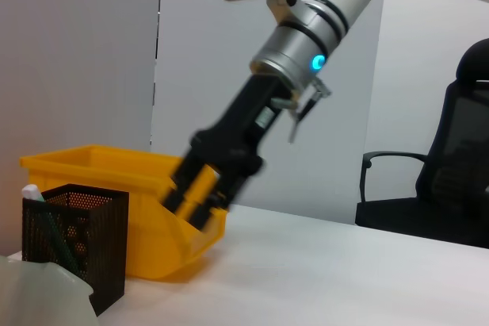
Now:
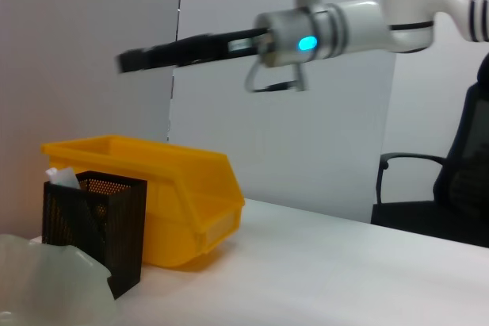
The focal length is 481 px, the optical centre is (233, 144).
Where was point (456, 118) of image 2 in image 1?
[437, 115]
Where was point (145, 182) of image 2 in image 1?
[127, 193]
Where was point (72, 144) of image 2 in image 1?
[51, 156]
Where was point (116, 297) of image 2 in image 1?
[98, 314]
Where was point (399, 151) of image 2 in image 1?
[381, 149]
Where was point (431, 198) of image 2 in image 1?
[414, 195]
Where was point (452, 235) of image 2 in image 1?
[435, 232]
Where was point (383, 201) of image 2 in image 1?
[367, 199]
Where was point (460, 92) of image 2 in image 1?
[439, 89]
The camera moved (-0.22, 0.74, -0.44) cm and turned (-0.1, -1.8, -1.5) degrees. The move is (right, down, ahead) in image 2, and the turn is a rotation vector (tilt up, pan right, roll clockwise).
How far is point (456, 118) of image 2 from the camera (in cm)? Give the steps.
Same point in image 1: (437, 115)
Lens distortion: small
Without the rotation = (437, 115) rotated by (0.1, 1.8, 1.5) degrees = (456, 119)
Shift in y = 119 - 118 = 1 px, too small to triangulate
Depth ≈ 235.5 cm
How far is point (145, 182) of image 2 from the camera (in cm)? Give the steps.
Same point in image 1: (127, 193)
Lens distortion: small
Without the rotation = (127, 193) rotated by (0.1, 1.8, 1.5) degrees = (142, 189)
Shift in y = 189 - 182 = 7 px, too small to triangulate
Depth ≈ 49.3 cm
